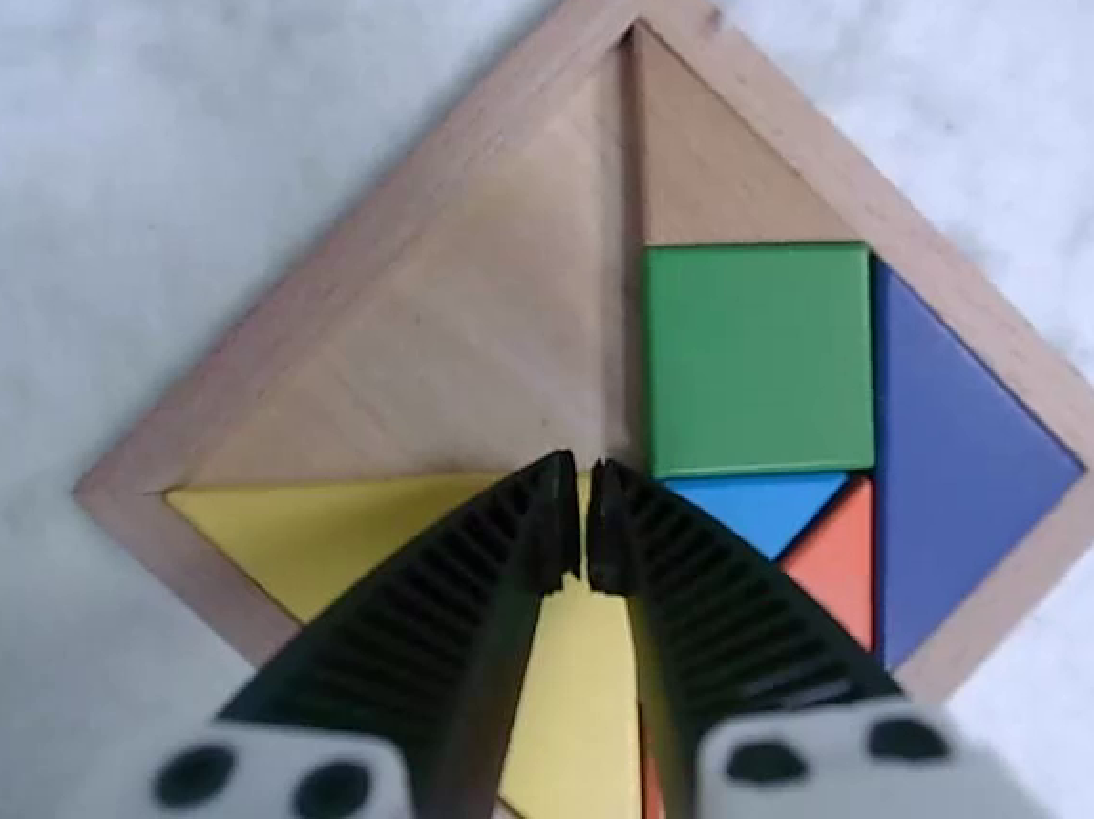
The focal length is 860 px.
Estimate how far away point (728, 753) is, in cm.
7.4
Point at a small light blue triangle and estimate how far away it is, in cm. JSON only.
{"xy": [764, 508], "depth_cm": 13.3}
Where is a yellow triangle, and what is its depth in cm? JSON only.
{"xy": [306, 541], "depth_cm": 13.2}
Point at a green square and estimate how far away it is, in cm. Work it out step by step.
Location: (760, 356)
Edges: (755, 244), (762, 469)
Size in pixels = √((762 − 755)² + (469 − 244)²) = 225 px
Physical size ≈ 3.5 cm
Distance from the camera = focal length × physical size / size in pixels = 860 × 3.5 / 225 = 13.4 cm
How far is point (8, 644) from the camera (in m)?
0.132
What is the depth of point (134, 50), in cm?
13.2
